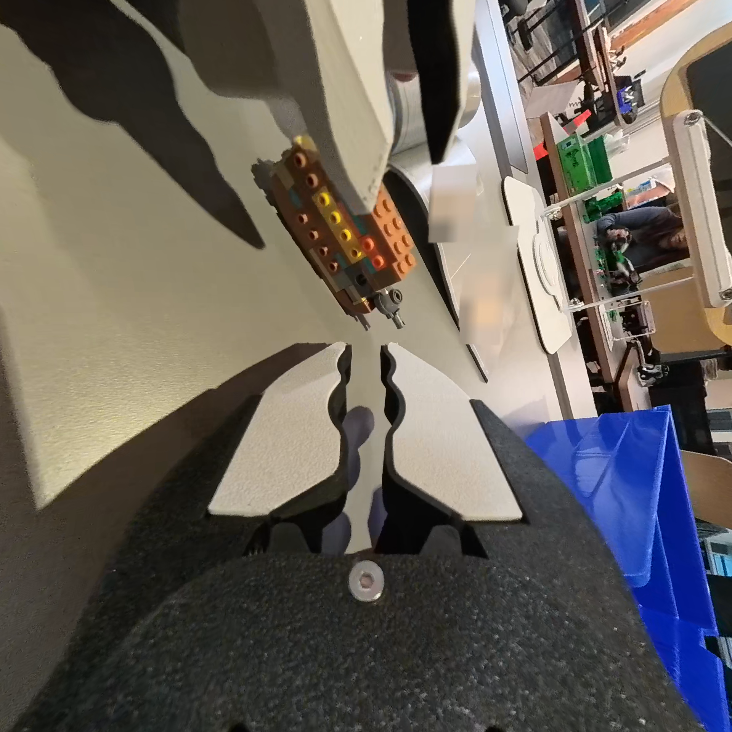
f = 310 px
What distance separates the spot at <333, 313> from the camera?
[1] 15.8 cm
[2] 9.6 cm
1

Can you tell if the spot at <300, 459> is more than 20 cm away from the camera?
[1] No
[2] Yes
1

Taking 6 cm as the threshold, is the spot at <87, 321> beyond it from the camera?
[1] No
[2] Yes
2

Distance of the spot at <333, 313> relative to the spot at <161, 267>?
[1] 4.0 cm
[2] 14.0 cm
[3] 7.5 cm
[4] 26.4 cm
3

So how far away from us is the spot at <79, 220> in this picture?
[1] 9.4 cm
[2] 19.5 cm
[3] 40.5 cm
1

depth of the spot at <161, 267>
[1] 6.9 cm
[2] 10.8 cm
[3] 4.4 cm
2

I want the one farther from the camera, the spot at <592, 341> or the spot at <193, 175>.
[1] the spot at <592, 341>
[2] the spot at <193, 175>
1

